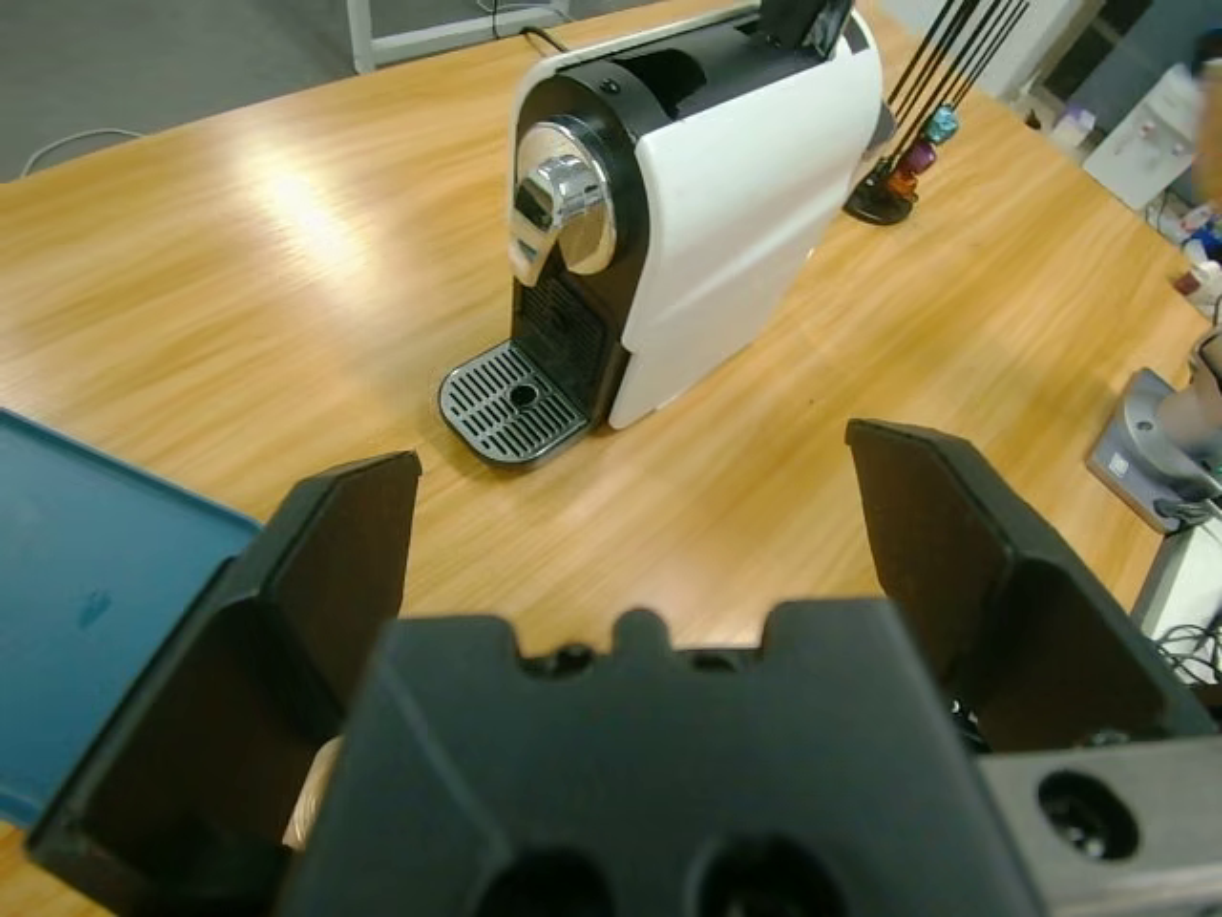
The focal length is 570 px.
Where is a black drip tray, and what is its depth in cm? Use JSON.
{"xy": [503, 405], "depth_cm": 37.6}
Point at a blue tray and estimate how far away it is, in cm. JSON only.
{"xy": [107, 549], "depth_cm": 30.7}
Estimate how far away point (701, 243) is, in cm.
27.1
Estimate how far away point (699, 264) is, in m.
0.29
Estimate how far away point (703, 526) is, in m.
0.40
